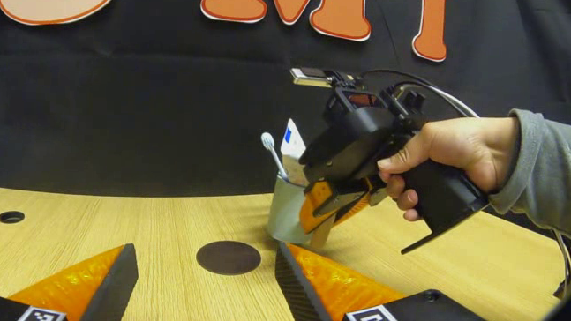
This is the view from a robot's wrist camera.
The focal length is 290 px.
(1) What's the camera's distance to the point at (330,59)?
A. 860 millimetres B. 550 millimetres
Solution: B.
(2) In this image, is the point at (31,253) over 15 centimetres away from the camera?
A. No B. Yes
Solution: B.
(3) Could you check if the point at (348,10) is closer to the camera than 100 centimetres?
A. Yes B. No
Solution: A.
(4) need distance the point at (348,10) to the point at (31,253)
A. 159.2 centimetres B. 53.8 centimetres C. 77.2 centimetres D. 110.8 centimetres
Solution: C.
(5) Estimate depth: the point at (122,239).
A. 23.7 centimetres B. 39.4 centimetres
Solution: B.
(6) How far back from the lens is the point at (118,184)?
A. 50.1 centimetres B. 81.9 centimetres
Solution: A.
